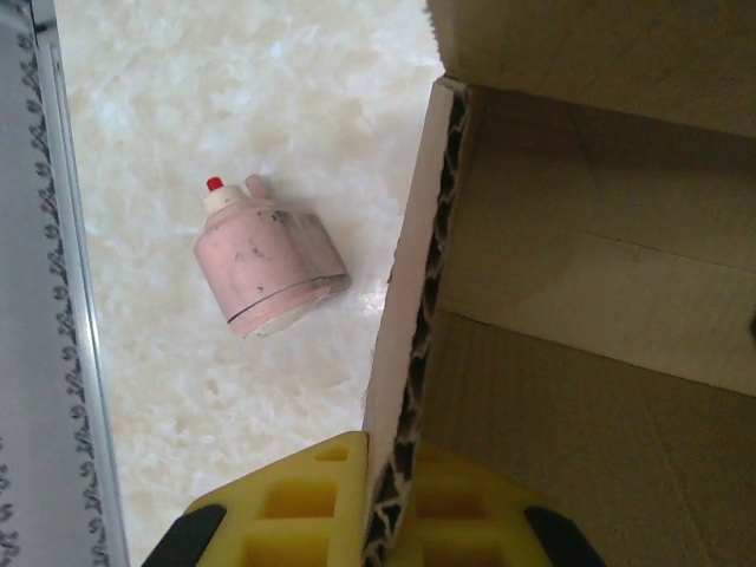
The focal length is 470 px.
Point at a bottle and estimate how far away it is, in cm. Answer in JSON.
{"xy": [268, 259], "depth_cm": 24.6}
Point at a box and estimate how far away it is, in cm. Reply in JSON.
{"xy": [565, 343], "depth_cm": 25.1}
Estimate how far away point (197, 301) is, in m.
0.360
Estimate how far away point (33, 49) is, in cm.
43.2
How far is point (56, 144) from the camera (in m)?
0.429
